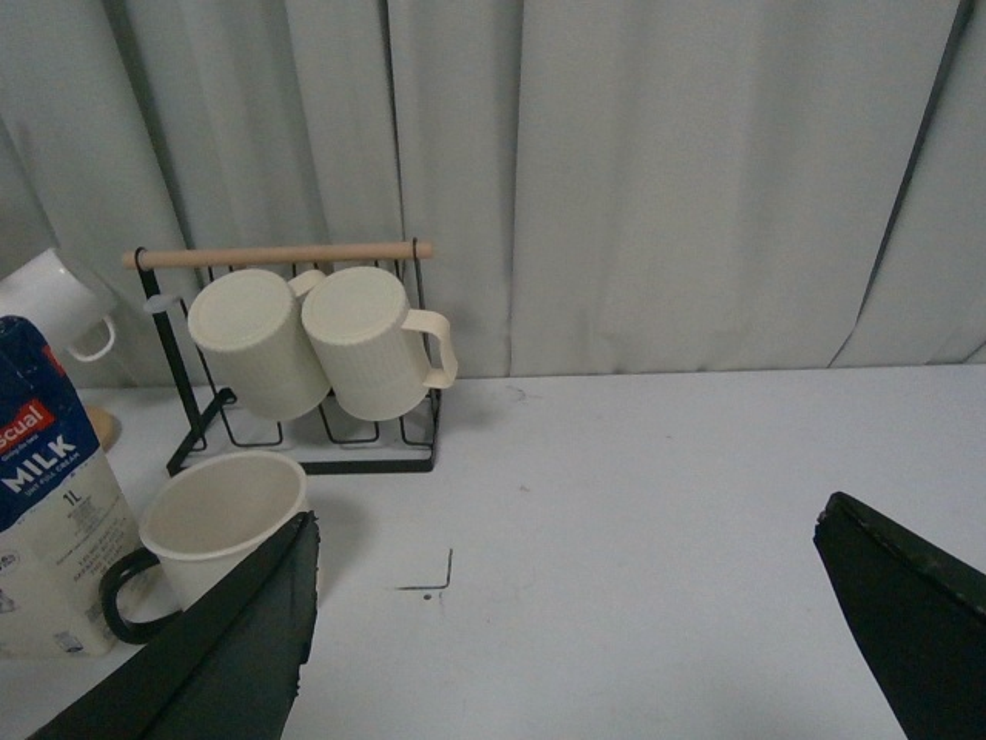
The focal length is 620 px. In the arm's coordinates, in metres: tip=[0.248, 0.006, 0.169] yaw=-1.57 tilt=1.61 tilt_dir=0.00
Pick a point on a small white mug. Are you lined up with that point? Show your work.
Small white mug: pixel (361, 322)
Going straight down, the gripper lands: below the picture
Gap right in the picture ≈ -0.103 m
Gap up in the picture ≈ 0.316 m
Picture right, in the arm's axes = (cos(yaw), sin(yaw)) = (cos(-1.57), sin(-1.57)) = (0.001, -1.000)
Picture up, in the arm's axes = (-sin(yaw), cos(yaw)) = (1.000, 0.001)
Move = gap right × picture right + gap up × picture up = -0.103 × (0.001, -1.000) + 0.316 × (1.000, 0.001) = (0.316, 0.103) m
Goal = tip + move = (0.248, 0.006) + (0.316, 0.103) = (0.564, 0.109) m
Distance to move = √(0.316² + 0.103²) = 0.332 m
Lined up (within 0.02 m)? 0.332 ≥ 0.02, so no
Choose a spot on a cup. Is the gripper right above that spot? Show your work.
Cup: pixel (244, 324)
Going straight down, the gripper lands: below the picture
Gap right in the picture ≈ -0.185 m
Gap up in the picture ≈ 0.316 m
Picture right, in the arm's axes = (cos(yaw), sin(yaw)) = (cos(-1.57), sin(-1.57)) = (0.001, -1.000)
Picture up, in the arm's axes = (-sin(yaw), cos(yaw)) = (1.000, 0.001)
Move = gap right × picture right + gap up × picture up = -0.185 × (0.001, -1.000) + 0.316 × (1.000, 0.001) = (0.316, 0.185) m
Goal = tip + move = (0.248, 0.006) + (0.316, 0.185) = (0.564, 0.191) m
Distance to move = √(0.316² + 0.185²) = 0.366 m
Lined up (within 0.02 m)? 0.366 ≥ 0.02, so no
